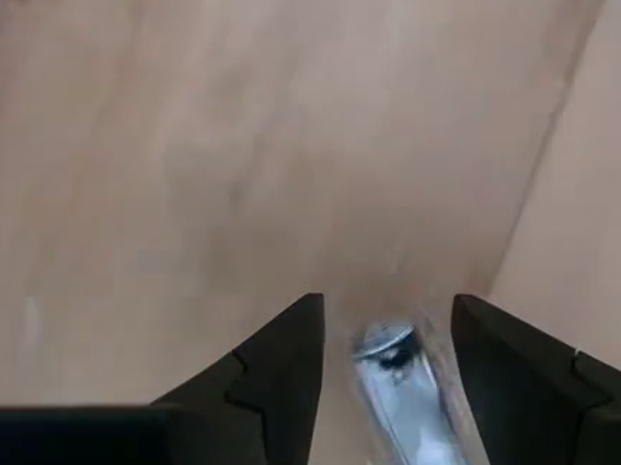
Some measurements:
I want the one farther from the camera, the surface at <444, 333> or the surface at <157, 461>.
[A] the surface at <157, 461>
[B] the surface at <444, 333>
Answer:
[B]
Less than 30 centimeters from the camera: is that where the surface at <595, 326> is?
[A] Yes
[B] No
Answer:
[A]
How far is the surface at <182, 35> from me, looking through this camera?
[A] 29 centimeters
[B] 18 centimeters
[C] 11 centimeters
Answer:
[C]
